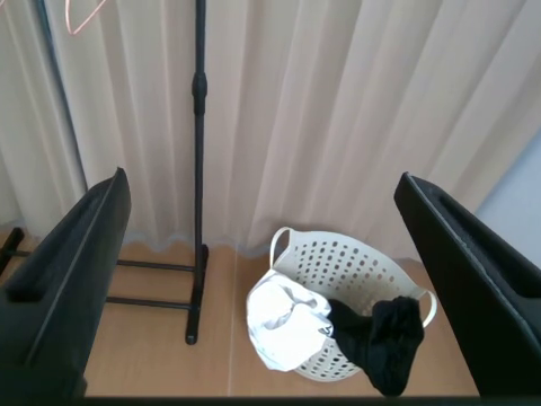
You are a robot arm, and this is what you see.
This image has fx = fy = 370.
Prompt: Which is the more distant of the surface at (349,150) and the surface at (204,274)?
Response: The surface at (204,274).

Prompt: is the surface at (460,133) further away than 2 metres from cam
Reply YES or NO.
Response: NO.

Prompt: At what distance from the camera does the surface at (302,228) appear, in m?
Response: 1.40 metres.

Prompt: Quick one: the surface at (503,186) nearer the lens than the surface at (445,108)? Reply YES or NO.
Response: NO.

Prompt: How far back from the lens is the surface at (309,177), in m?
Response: 1.24 metres.

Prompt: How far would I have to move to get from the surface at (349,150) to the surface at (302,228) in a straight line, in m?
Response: 0.37 metres.

